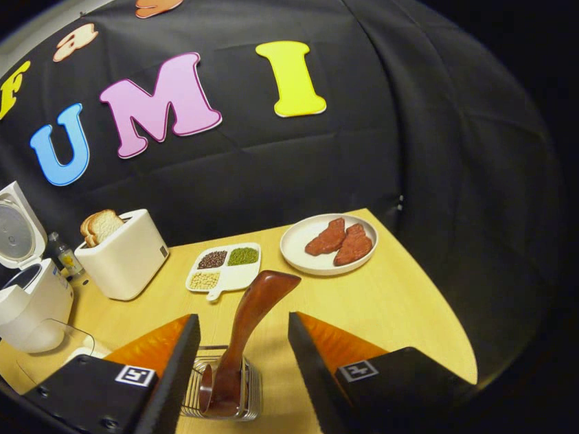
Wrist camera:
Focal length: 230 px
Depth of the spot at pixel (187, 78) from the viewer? The depth is 461 millimetres.
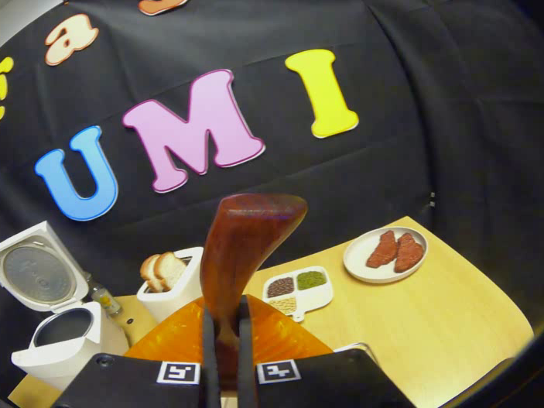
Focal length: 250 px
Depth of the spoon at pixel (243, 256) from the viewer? The depth is 93 millimetres.
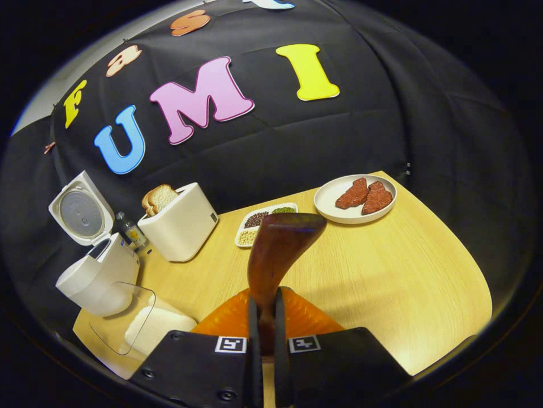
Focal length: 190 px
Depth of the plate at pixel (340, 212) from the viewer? The depth is 387 millimetres.
